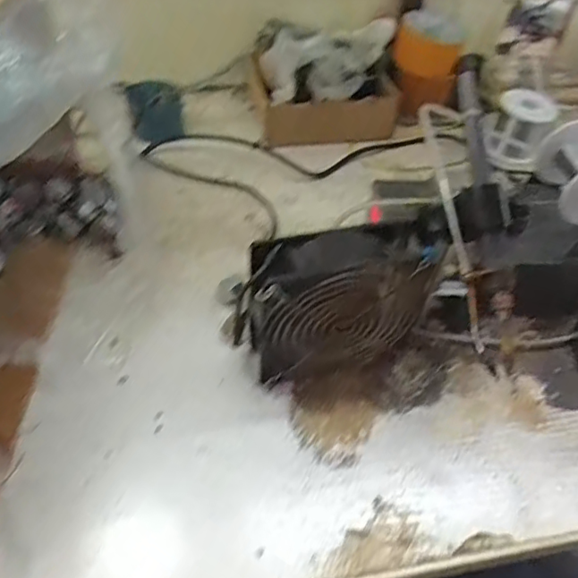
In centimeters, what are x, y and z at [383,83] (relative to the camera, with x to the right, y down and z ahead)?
(11.5, -24.9, 67.6)

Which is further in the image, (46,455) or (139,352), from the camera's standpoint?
(139,352)

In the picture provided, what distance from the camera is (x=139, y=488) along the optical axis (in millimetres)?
374

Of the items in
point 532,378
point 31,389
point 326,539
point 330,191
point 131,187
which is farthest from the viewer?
point 330,191

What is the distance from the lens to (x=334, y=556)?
352 millimetres

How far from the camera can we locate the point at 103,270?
0.495m

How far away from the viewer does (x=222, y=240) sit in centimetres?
54.4

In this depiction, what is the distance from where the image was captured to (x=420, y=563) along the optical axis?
1.150 ft

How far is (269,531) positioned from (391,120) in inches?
18.68

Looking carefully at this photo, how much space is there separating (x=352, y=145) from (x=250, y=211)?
0.167 meters

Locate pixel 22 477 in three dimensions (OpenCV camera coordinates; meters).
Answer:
(-0.174, 0.123, 0.364)

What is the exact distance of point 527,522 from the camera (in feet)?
1.222

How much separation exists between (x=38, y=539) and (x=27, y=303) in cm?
19.5

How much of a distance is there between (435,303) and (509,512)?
160 mm

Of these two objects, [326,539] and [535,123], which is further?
[535,123]

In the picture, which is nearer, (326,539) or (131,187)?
(326,539)

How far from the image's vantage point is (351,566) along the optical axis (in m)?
0.347

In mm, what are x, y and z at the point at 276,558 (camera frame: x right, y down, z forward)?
(-8, 169, 349)

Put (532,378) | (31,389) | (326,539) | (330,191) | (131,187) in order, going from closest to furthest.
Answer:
(326,539) < (31,389) < (532,378) < (131,187) < (330,191)

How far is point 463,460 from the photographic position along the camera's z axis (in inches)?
15.75

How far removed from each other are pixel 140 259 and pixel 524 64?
538 mm

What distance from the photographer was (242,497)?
0.374 m

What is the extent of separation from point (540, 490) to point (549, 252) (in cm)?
18.7
